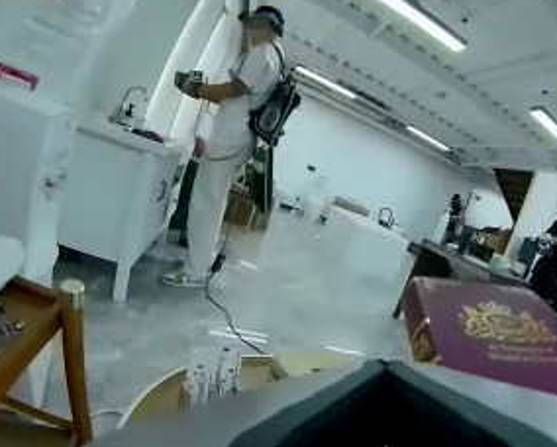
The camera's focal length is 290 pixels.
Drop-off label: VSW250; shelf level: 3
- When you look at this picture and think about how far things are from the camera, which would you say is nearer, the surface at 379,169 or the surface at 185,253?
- The surface at 185,253
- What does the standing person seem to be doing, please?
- Handling a device held out in front of them
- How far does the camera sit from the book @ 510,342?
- 0.18 metres
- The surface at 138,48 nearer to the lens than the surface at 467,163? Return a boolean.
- True
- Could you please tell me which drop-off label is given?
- The drop-off label is VSW250.
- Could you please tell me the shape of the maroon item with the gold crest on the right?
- A rectangular block
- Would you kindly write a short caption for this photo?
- A person wearing a backpack and cap stands by a white cabinet in a bright, white-walled room.
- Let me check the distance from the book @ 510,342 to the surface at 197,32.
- 3.99 metres
